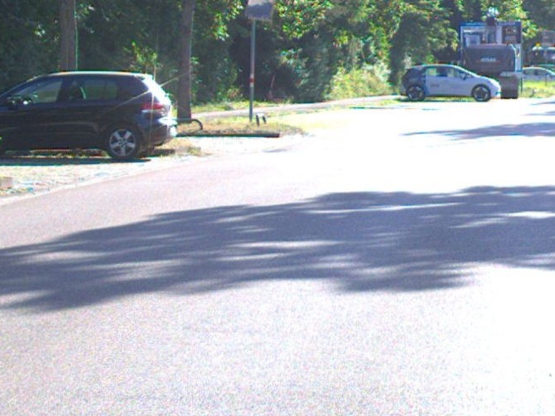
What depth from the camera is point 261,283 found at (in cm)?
2036

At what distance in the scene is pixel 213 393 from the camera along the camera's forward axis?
14.0 m

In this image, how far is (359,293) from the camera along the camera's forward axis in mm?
19601

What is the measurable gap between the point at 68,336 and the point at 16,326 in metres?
0.83

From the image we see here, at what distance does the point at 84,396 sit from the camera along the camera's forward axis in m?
13.9

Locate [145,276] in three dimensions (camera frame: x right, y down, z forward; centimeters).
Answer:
(-96, 50, 2124)

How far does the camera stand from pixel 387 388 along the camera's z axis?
46.7 ft

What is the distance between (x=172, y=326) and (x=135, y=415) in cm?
419

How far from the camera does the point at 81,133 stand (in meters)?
49.0

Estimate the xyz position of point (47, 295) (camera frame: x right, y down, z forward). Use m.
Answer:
(-1.55, 0.59, 19.68)

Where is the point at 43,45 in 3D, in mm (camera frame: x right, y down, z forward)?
(-6070, -4206, 75287)

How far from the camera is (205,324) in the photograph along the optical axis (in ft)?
57.5

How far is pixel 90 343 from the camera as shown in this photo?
1627 cm

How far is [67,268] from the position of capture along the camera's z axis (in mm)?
22481

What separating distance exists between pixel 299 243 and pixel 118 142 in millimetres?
23961
